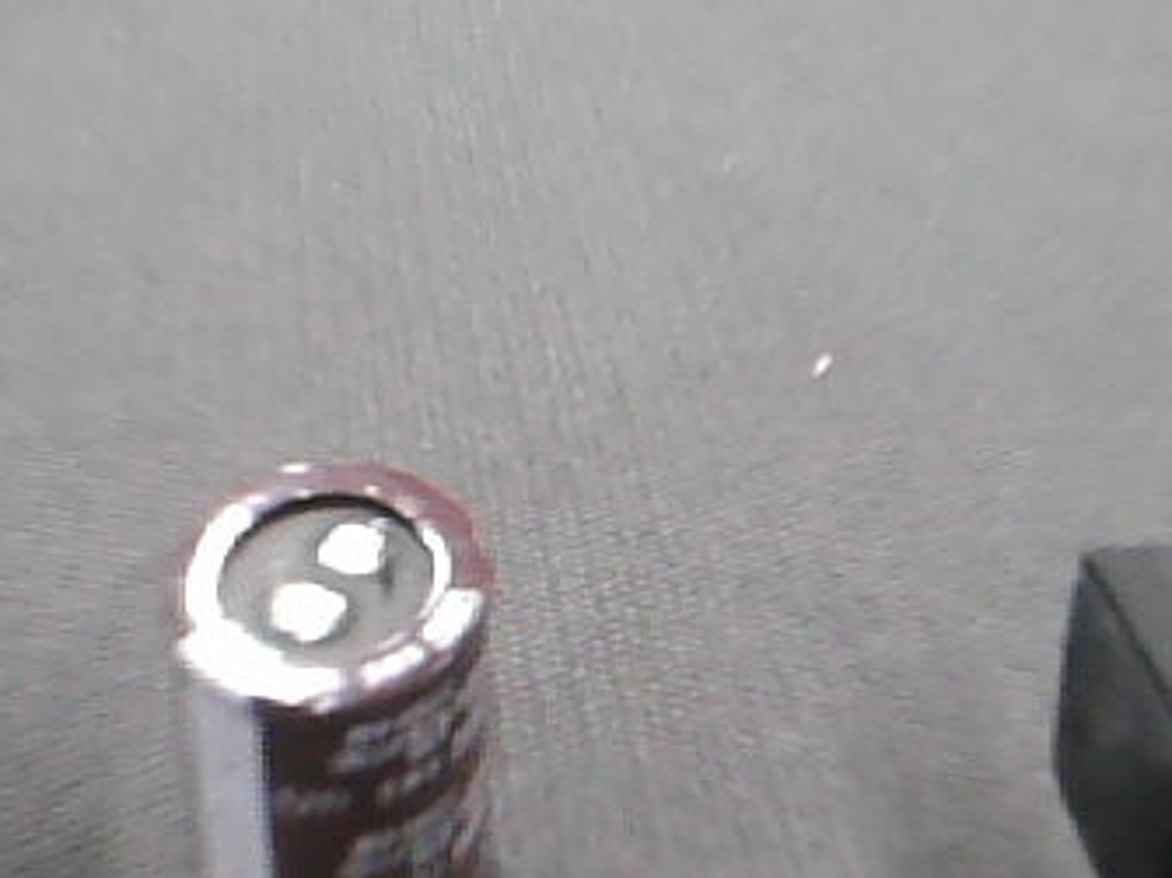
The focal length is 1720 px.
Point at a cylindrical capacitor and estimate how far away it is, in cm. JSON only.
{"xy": [341, 753], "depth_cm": 15.2}
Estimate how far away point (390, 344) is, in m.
0.252
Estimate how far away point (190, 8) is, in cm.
32.6
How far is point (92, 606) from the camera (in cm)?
20.9
